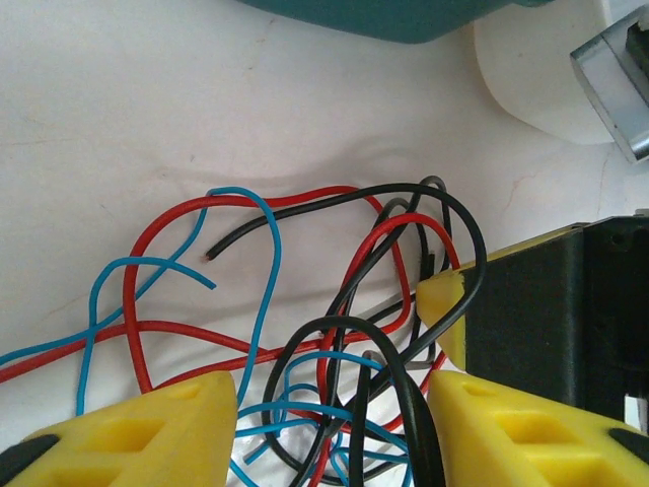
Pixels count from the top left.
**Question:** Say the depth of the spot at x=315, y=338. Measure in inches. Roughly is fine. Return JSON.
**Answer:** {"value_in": 6}

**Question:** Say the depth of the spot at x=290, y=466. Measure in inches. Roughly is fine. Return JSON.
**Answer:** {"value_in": 6}

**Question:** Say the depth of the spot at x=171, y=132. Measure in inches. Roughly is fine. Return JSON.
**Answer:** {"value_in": 5}

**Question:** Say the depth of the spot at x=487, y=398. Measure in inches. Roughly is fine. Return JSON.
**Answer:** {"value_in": 3}

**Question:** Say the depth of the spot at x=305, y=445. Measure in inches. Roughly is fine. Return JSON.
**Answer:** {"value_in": 6}

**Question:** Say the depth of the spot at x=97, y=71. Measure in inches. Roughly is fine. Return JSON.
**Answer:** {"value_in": 5}

